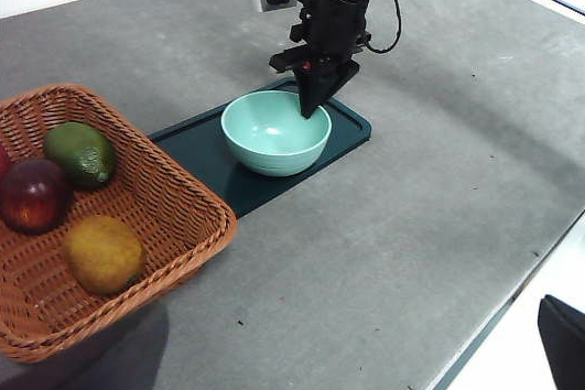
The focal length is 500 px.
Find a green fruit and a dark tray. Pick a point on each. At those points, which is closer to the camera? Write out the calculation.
Green fruit: at (74, 145), depth ≈ 48.3 cm
Dark tray: at (194, 141), depth ≈ 59.7 cm
Comparison: 48.3 < 59.7
Closer to the camera: green fruit
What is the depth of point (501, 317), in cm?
48.6
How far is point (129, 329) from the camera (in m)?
0.105
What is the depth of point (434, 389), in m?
0.425
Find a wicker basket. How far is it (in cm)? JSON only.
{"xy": [184, 224], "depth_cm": 47.7}
